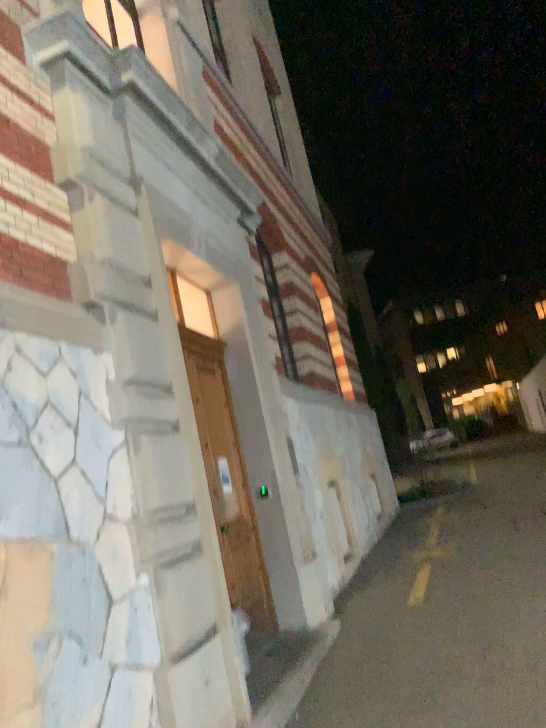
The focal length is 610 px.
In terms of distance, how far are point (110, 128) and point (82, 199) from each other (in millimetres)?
732

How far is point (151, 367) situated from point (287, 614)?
2429 millimetres

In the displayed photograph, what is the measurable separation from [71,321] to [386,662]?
3.23 m

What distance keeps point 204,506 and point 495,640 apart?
2.33m

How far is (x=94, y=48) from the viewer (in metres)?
4.09

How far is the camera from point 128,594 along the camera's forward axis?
313 cm

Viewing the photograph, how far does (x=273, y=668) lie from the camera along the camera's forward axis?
14.0 feet

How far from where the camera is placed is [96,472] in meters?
3.15

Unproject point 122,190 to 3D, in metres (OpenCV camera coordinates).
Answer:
(-1.02, -1.13, 4.15)

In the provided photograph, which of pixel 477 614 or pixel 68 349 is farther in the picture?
pixel 477 614

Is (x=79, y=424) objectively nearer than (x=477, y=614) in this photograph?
Yes

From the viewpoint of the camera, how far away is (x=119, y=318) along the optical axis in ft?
12.3

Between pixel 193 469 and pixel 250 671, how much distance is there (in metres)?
1.49

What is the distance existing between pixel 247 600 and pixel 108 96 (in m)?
3.79

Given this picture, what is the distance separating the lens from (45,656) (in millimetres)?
2463

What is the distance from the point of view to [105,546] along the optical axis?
3039 millimetres

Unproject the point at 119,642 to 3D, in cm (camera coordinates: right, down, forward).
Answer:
(-74, 139, 294)

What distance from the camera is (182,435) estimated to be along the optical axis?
12.9 feet

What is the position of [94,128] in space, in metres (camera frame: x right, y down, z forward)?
(-1.20, -1.54, 4.08)

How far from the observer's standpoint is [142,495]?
3.45m
